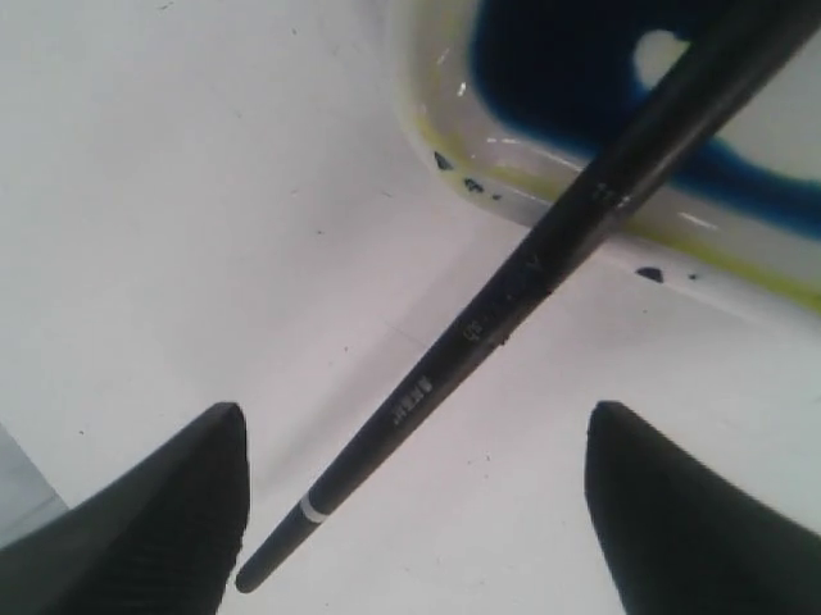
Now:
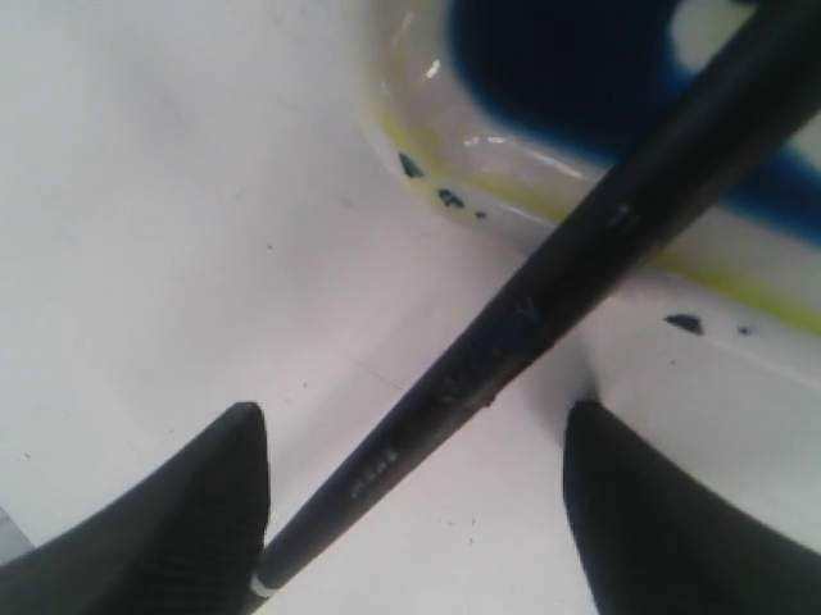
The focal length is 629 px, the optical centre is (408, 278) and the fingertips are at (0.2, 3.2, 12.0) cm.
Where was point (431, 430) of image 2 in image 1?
[460, 363]
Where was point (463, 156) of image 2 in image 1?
[484, 154]
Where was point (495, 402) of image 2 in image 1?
[509, 341]
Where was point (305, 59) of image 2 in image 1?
[354, 80]
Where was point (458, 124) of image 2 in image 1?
[480, 130]
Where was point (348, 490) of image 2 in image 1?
[392, 418]
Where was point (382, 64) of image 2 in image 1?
[421, 85]
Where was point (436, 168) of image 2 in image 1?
[463, 163]
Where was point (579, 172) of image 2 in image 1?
[570, 162]
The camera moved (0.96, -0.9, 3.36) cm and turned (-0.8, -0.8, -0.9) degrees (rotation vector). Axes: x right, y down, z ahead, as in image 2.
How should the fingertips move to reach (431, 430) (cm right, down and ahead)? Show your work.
Match in image 1: (460, 363)
Lens distortion: small
Corrected for the turn = (460, 363) rotated by (0.8, 0.8, 0.9) degrees = (467, 355)
Parallax in y = 355 - 430 = -75 px
Pixels from centre = 355 - 278 = 77 px
Depth = (focal length · move down - pixels from centre · move ahead) / parallax = (629 · (-0.9) - 77 · 3.36) / (-75) = (-566.1 - 258.72) / (-75) = -824.82 / (-75) = 11.0 cm
Right of the camera = (x - centre x) · depth / focal length = (431 - 408) · 11.0 / 629 = 0.4 cm
Down from the camera = (y - centre y) · depth / focal length = (430 - 278) · 11.0 / 629 = 2.7 cm
Offset = (right, down, depth) - fingertips = (0.4, 2.7, 11.0) - (0.2, 3.2, 12.0) = (0.2, -0.5, -1.0) cm
Between the fingers? yes
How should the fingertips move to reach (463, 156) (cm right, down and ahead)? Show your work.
Match in image 1: (484, 154)
Lens distortion: small
Corrected for the turn = (484, 154) rotated by (0.8, 0.8, 0.9) degrees = (495, 146)
Parallax in x = 495 - 463 = 32 px
Pixels from centre = 495 - 408 = 87 px
Depth = (focal length · move right - pixels from centre · move ahead) / parallax = (629 · 0.96 - 87 · 3.36) / 32 = (603.84 - 292.32) / 32 = 311.52 / 32 = 9.7 cm
Right of the camera = (x - centre x) · depth / focal length = (463 - 408) · 9.7 / 629 = 0.8 cm
Down from the camera = (y - centre y) · depth / focal length = (156 - 278) · 9.7 / 629 = -1.9 cm
Offset = (right, down, depth) - fingertips = (0.8, -1.9, 9.7) - (0.2, 3.2, 12.0) = (0.6, -5.1, -2.3) cm
Between the fingers? no
